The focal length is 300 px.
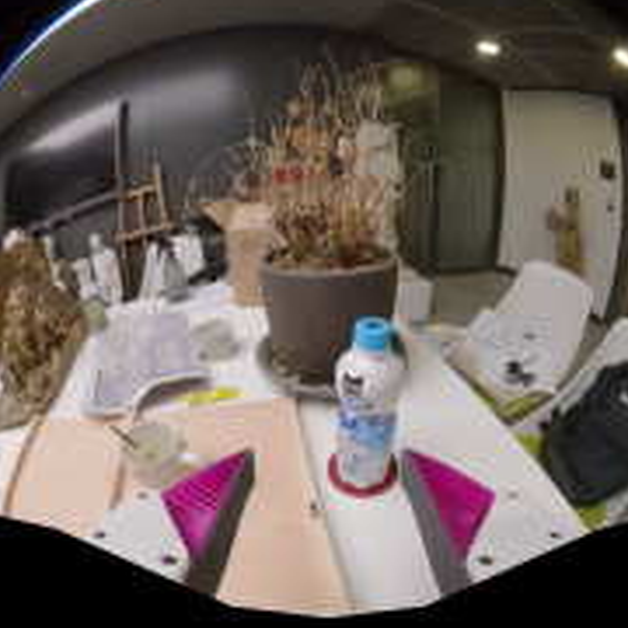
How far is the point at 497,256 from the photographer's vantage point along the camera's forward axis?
3496 mm

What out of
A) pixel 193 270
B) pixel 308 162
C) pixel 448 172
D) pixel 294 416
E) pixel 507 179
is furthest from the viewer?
pixel 507 179

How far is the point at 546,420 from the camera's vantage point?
2.276 ft

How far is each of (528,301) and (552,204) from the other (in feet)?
8.571

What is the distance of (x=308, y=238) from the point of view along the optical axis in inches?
18.20

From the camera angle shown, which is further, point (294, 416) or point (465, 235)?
point (465, 235)

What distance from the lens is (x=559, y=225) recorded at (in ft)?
7.365

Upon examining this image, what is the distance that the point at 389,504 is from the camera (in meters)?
0.293

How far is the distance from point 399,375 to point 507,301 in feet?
3.903

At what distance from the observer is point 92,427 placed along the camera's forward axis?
1.314 feet

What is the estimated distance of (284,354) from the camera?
1.612 feet

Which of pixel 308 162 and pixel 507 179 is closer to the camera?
pixel 308 162

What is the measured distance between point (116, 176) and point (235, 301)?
1969 millimetres

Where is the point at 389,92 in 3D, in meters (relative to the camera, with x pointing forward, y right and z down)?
(2.185, 0.648, -2.078)

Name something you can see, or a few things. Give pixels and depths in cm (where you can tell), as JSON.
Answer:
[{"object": "clear water bottle", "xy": [368, 399]}, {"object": "red coaster", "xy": [364, 490], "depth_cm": 31.0}, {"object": "pale table", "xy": [287, 539], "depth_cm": 25.8}, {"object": "black backpack", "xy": [608, 427]}]

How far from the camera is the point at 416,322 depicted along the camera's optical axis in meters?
2.411

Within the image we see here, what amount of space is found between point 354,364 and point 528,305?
45.82 inches

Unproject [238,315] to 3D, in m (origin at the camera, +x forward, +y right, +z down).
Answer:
(0.777, -0.195, 0.002)
